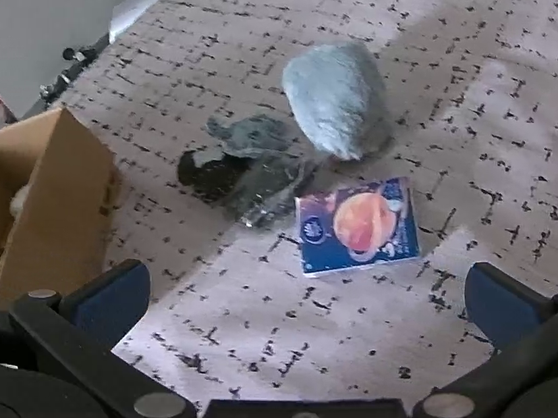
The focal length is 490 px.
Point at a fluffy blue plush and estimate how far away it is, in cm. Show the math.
Position in the image: (333, 85)
Edges: (317, 46), (363, 157)
Size in the image = √((363 - 317)² + (157 - 46)²) = 120 px
Actual size ≈ 8.7 cm
Distance = focal length · actual size / size in the image = 490 · 8.7 / 120 = 35.5 cm
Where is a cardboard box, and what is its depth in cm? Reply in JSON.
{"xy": [55, 245], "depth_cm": 33.6}
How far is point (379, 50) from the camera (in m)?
0.448
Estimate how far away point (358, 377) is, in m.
0.256
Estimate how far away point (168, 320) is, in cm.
31.9
